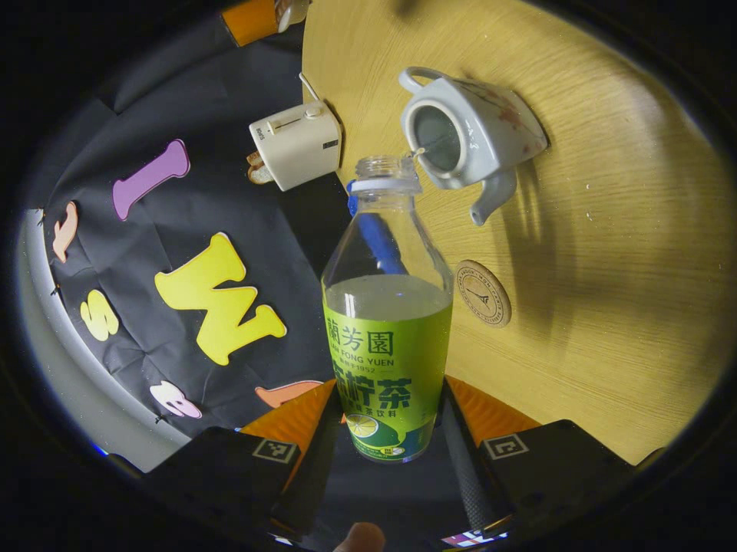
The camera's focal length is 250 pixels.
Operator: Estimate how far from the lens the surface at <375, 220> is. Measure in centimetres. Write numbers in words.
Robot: Ten centimetres
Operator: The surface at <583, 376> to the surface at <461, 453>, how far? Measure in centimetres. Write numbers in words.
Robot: Twenty centimetres
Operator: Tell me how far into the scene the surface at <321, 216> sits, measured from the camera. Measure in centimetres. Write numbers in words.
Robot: Fifty-seven centimetres
